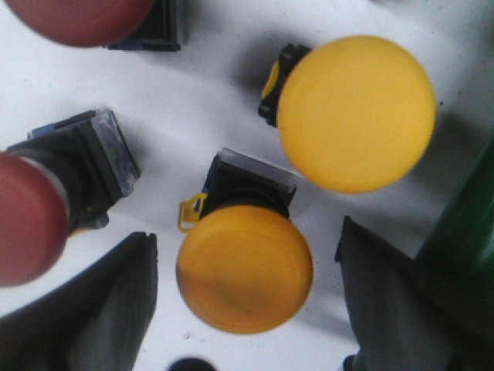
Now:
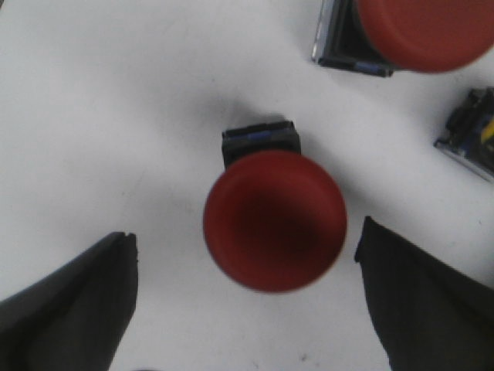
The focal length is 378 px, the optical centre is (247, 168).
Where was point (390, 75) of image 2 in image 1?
[179, 48]
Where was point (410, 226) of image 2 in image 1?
hidden
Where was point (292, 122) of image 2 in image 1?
[108, 110]
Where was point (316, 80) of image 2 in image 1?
[127, 63]
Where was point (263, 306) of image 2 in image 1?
hidden
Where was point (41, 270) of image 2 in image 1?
out of view
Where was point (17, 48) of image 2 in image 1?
out of view
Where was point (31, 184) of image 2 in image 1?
out of view
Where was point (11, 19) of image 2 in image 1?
out of view
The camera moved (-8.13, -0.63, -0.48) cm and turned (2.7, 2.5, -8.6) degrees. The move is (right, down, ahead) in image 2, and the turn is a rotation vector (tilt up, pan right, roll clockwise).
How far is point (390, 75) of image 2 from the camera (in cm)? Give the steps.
Match in image 1: (179, 48)
Lens distortion: small
Corrected for the turn = (179, 48) rotated by (-2.7, -2.5, 8.6) degrees = (180, 56)
Shift in x = 180 - 390 = -210 px
Pixels from centre = 180 - 247 = -67 px
Depth = (focal length × move right - pixels from centre × move ahead) / shift = (378 × (-8.13) - (-67) × (-0.48)) / (-210) = (-3073.14 - 32.16) / (-210) = -3105.3 / (-210) = 14.8 cm
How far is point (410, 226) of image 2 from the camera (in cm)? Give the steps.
Match in image 1: hidden, so can't triangulate
Estimated depth ≈ 18.1 cm
